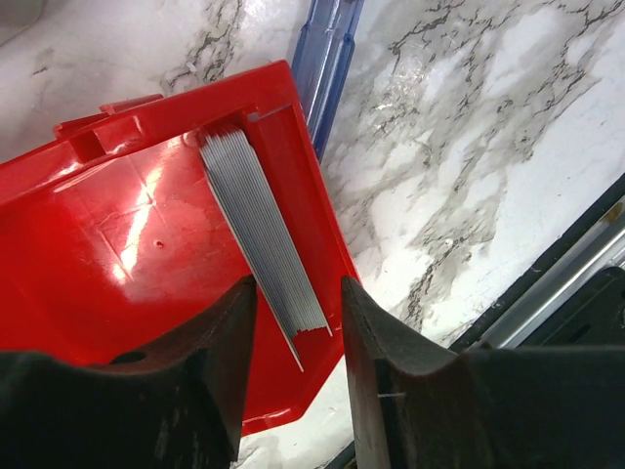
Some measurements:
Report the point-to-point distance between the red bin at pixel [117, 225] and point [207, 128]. 3.9 in
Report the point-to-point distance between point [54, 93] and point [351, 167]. 5.3 in
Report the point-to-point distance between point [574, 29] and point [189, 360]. 8.1 in
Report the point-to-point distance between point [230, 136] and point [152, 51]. 3.2 in
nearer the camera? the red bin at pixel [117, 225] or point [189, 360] point [189, 360]
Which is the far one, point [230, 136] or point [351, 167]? point [351, 167]
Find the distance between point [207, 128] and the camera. 4.3 in
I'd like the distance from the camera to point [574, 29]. 6.7 in
